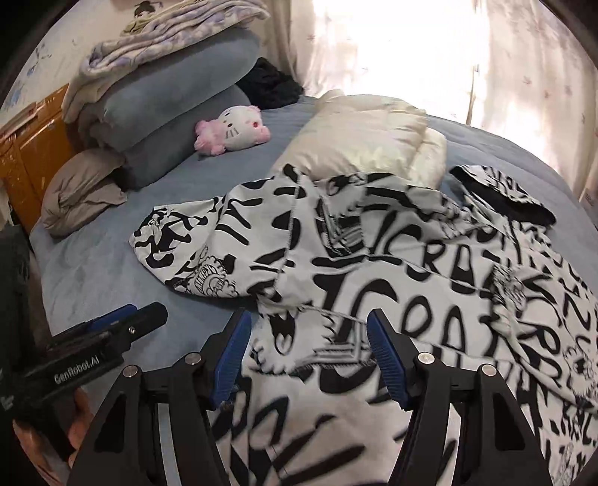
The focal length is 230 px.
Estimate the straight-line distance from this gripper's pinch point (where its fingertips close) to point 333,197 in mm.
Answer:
280

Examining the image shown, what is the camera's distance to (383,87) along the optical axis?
1160mm

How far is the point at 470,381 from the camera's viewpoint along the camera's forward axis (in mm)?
62

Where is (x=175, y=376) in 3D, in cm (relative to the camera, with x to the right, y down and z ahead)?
(-4.8, 4.6, 6.7)

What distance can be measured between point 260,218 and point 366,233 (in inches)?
6.90

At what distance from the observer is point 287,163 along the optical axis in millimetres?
388

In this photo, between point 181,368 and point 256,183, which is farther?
point 256,183

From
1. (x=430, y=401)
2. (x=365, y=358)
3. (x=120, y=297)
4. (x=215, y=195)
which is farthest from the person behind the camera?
(x=215, y=195)

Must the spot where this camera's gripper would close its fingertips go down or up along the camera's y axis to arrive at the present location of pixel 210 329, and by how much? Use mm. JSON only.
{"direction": "down", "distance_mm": 64}

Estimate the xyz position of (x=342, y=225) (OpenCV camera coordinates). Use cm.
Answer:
(6.2, -4.4, 36.4)

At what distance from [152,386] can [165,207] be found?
53.5 centimetres

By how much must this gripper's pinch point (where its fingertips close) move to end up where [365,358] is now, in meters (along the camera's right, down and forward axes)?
(0.072, 0.087, 0.116)

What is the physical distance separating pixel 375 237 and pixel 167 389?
36.1 centimetres

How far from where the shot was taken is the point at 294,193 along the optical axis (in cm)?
35.9

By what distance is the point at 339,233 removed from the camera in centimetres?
36.5

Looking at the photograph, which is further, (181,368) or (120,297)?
(120,297)

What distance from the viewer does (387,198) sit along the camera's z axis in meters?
0.344

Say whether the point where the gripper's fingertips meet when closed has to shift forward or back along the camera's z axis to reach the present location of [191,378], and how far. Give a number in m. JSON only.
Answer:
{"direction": "back", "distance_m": 0.062}

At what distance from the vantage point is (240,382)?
0.759 ft

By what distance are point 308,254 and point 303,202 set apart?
82mm

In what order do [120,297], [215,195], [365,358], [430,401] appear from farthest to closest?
[215,195], [120,297], [365,358], [430,401]

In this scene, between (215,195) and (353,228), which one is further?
(215,195)

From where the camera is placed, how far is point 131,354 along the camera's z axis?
253 millimetres

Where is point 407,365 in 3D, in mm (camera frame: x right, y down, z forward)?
(41, 44, 76)

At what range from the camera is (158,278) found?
351 mm

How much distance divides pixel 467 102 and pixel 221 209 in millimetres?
1583

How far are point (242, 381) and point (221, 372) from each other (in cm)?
19.2
